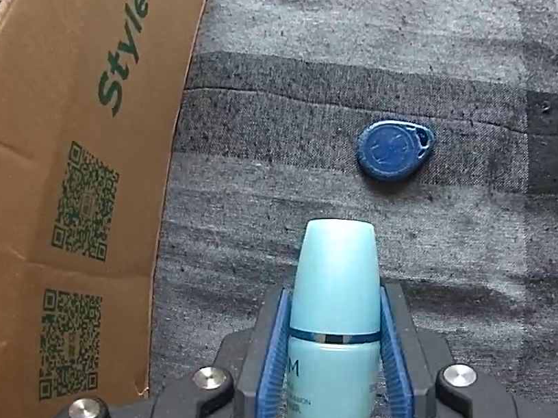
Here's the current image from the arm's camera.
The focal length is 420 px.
Would a 0.07 meters gap between the fingers be too small for the blue key fob? Answer yes or no.
No.
How does the blue key fob compare with the pale turquoise bottle in distance from the camera? Answer closer or farther.
farther
If the blue key fob is your reference, is the pale turquoise bottle up or down in this image?
down
left or right: which way should the blue key fob move to be centred horizontally in the shot?
left
